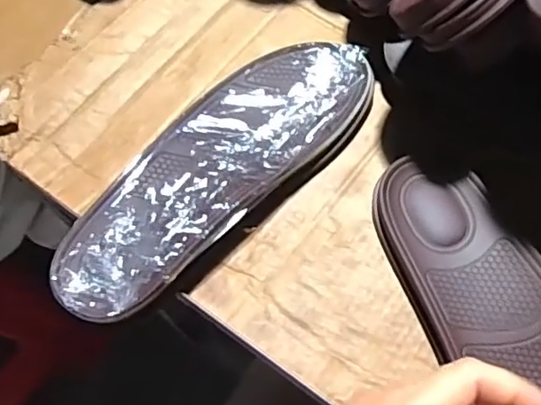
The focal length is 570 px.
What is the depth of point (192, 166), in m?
0.388
